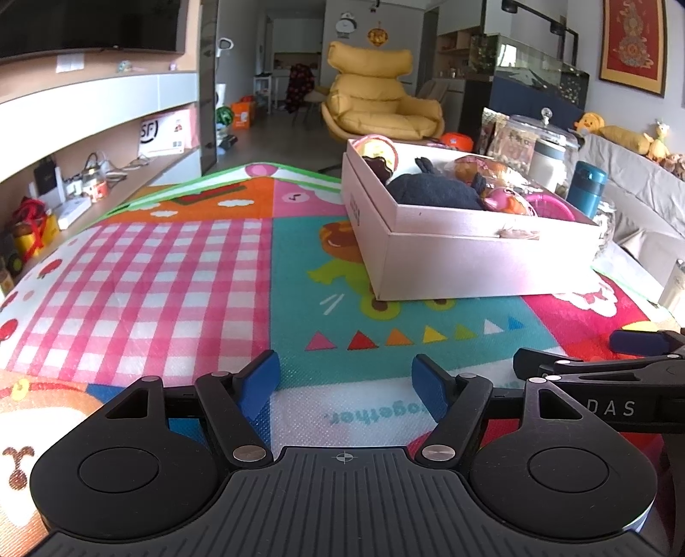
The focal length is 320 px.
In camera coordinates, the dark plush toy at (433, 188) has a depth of 21.9 centimetres.
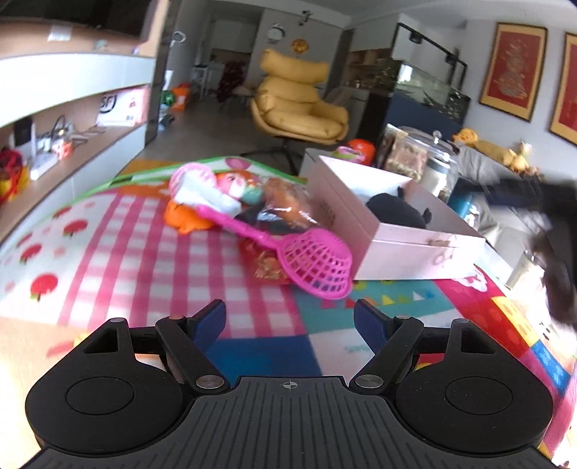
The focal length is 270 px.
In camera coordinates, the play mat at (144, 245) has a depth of 22.5 centimetres.
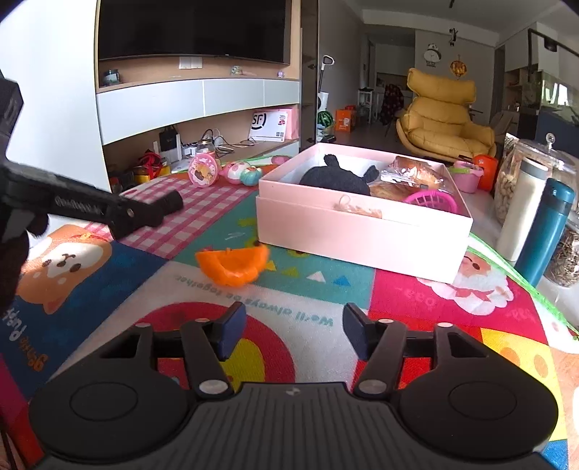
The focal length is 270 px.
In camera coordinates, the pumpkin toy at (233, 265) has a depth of 21.0 centimetres.
